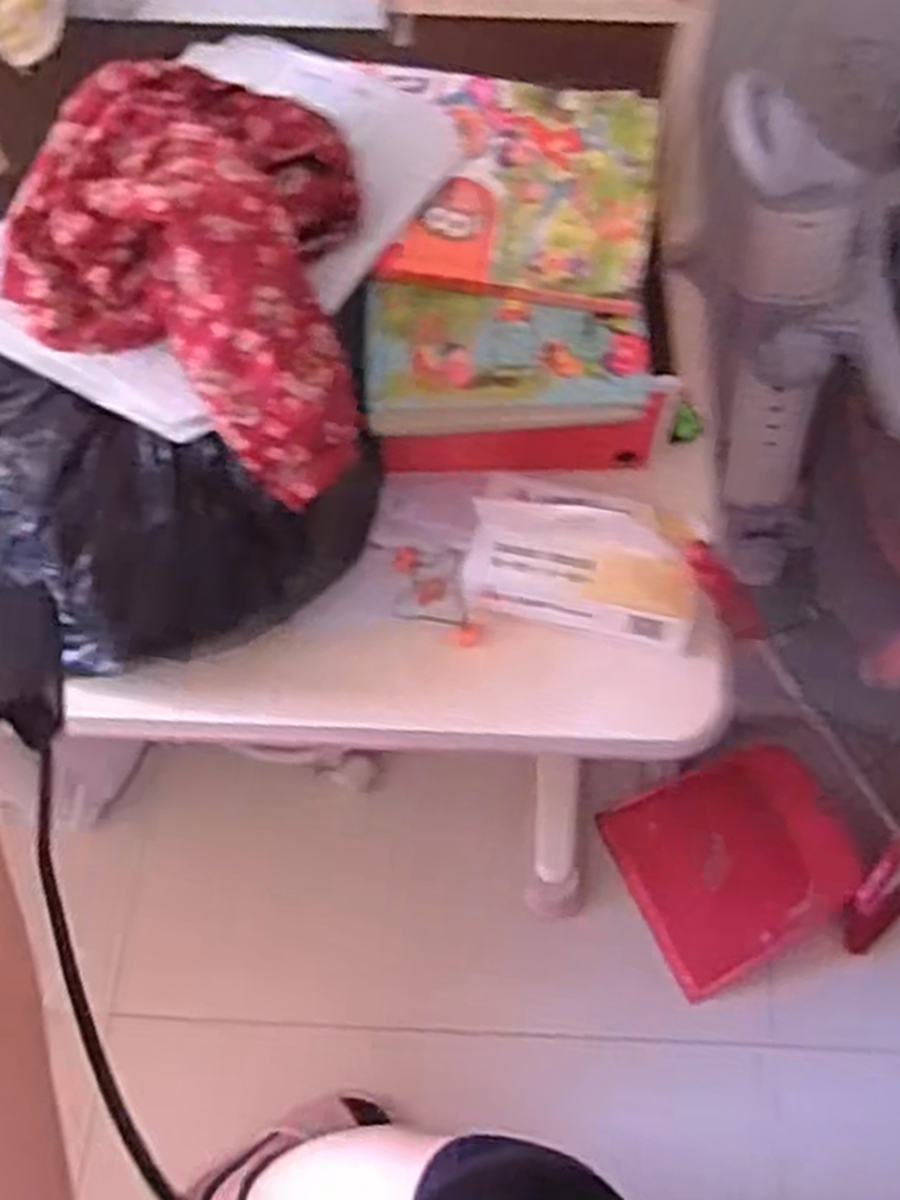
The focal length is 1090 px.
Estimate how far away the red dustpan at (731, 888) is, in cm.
131.1
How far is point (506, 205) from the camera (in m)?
0.720
